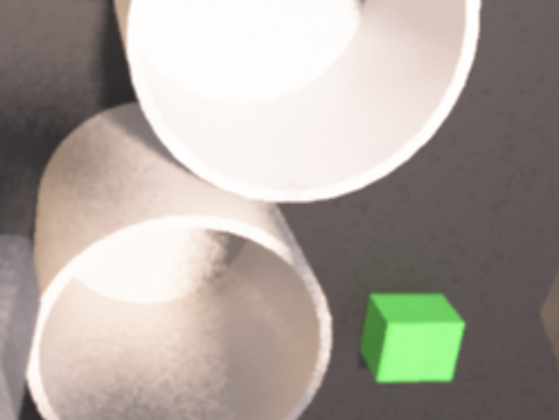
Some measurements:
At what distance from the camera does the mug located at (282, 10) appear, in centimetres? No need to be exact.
around 29 centimetres
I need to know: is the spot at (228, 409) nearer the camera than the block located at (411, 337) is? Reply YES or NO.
YES
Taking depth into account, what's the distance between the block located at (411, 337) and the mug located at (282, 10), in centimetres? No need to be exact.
around 14 centimetres
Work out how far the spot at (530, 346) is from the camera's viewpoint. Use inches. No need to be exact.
around 15 inches
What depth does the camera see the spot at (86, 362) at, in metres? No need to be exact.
around 0.27 metres
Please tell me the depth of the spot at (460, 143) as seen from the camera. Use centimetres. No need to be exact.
around 33 centimetres
